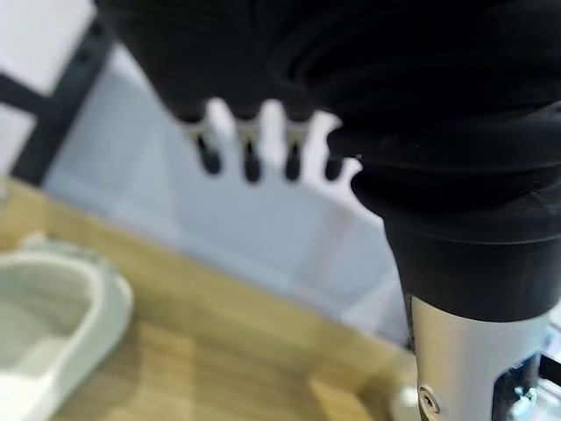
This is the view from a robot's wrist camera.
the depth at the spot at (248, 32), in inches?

2.5 in

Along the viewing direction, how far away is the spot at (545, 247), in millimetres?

72 mm

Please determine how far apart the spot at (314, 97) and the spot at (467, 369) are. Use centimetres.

10.0 cm

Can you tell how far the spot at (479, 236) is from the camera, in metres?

0.063 m

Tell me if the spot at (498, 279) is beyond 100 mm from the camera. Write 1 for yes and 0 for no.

0

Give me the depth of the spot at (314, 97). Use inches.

2.7 in

